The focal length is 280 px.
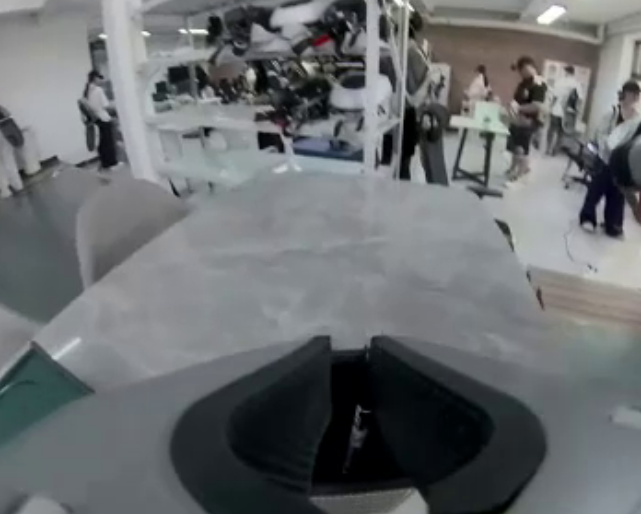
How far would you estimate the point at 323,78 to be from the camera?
1443 millimetres

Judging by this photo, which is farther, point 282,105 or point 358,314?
point 282,105

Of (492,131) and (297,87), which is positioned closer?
(297,87)

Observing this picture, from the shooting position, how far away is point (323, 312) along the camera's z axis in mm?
389

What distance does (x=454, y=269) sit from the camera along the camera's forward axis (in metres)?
0.430

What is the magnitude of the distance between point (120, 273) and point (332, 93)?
51.98 inches

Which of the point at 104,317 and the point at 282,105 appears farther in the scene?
the point at 282,105

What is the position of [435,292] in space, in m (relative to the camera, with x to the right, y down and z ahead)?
(0.170, 0.056, 0.398)

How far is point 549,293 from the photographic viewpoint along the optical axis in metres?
1.660

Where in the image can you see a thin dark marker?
[356,422]

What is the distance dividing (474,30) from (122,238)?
6.791 m

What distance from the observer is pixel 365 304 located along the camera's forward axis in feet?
1.286

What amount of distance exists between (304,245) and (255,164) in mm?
1921

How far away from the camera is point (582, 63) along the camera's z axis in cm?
319.3

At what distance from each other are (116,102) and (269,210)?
95.75 inches

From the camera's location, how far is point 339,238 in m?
0.531

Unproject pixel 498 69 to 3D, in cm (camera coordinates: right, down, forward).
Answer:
(369.7, -382.0, 422.0)

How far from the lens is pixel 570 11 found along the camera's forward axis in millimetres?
2629
